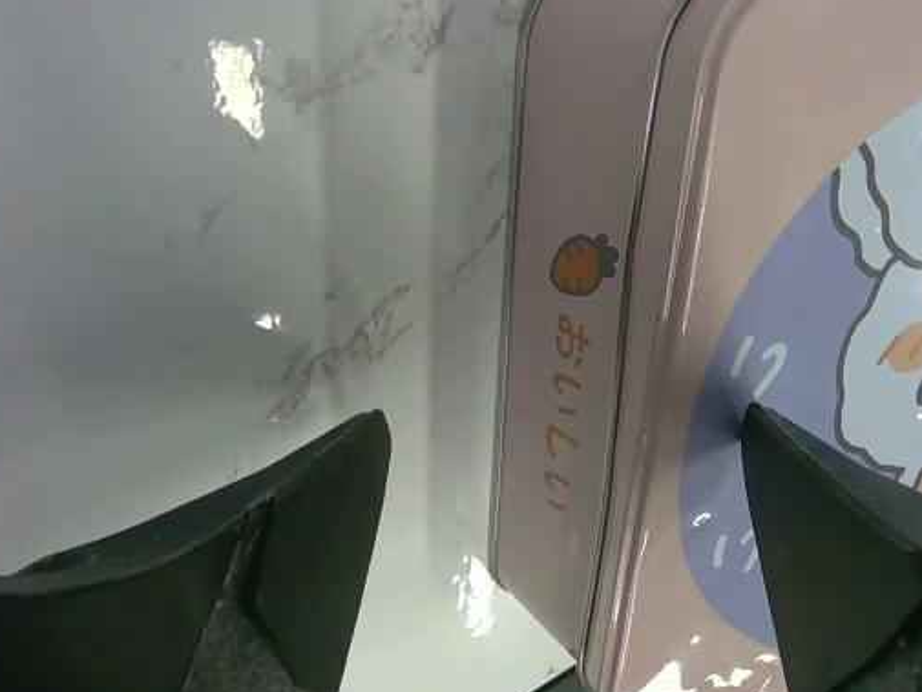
The pink tin at (x=833, y=190) lies roughly 7.1 cm from the fingertips.
